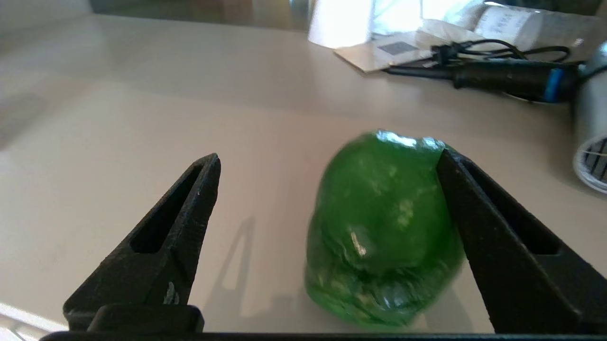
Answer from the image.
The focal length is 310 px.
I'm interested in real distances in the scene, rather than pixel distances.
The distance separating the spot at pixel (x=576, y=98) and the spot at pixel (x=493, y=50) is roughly 11 centimetres.
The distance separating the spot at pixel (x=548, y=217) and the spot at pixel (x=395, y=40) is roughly 28 centimetres.
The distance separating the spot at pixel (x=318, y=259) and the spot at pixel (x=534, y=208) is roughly 19 centimetres.
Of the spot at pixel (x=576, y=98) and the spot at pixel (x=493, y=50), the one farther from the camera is the spot at pixel (x=493, y=50).
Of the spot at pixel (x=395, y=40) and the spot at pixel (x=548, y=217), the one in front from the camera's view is the spot at pixel (x=548, y=217).
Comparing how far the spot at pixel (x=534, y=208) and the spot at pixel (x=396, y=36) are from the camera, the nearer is the spot at pixel (x=534, y=208).
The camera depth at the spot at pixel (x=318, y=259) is 12 centimetres.
